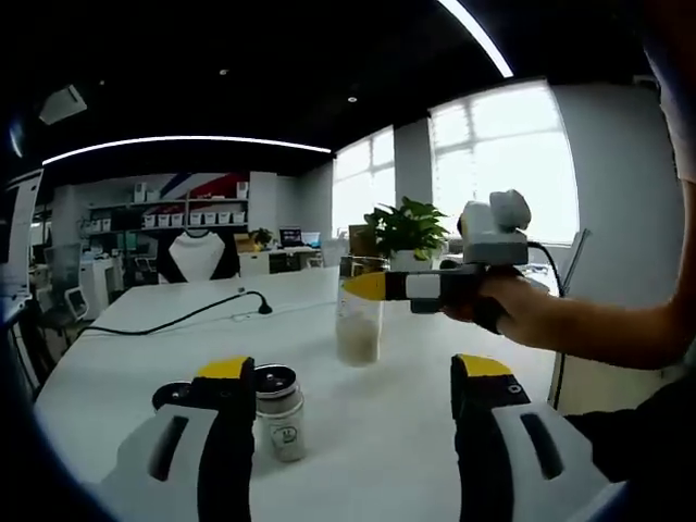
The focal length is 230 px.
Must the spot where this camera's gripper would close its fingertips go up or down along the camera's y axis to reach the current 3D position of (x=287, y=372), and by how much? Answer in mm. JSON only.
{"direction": "down", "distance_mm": 38}

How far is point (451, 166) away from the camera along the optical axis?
2384 mm

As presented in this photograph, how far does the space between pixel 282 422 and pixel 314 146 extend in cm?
423.0

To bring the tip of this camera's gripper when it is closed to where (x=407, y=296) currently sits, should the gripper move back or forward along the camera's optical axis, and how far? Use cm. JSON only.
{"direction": "forward", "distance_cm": 6.8}

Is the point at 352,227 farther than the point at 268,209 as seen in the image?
No

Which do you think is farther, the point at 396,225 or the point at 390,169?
the point at 390,169

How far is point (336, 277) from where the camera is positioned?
106.4 cm

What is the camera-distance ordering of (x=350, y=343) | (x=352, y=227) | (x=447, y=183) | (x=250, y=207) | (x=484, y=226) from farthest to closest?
1. (x=250, y=207)
2. (x=447, y=183)
3. (x=352, y=227)
4. (x=350, y=343)
5. (x=484, y=226)

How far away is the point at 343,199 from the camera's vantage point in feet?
13.584

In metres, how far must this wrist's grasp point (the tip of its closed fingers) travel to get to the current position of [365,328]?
0.112

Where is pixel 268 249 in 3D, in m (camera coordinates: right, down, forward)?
(-1.190, -0.127, 2.974)

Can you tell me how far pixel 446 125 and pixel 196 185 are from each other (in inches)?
192.69

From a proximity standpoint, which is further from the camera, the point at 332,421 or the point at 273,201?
the point at 273,201

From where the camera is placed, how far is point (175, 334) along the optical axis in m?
0.353

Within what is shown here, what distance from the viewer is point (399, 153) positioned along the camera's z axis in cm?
291.0

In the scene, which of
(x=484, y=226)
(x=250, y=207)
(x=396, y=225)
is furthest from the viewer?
(x=250, y=207)

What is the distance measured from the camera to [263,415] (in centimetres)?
12.9

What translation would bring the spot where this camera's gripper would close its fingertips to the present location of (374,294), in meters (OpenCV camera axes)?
(0.021, -0.018, 0.084)

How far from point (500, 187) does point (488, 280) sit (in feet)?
7.745

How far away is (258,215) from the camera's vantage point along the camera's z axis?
4.693 m

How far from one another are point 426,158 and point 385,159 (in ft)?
2.717

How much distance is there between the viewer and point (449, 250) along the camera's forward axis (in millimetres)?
1918

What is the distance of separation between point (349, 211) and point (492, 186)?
251.2cm

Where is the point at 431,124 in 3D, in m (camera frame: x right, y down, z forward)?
(0.986, -1.740, 2.481)

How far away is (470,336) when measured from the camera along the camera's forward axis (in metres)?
0.394

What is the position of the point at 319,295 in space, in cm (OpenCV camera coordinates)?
(-11.9, 12.1, 75.0)

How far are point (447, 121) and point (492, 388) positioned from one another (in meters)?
3.056
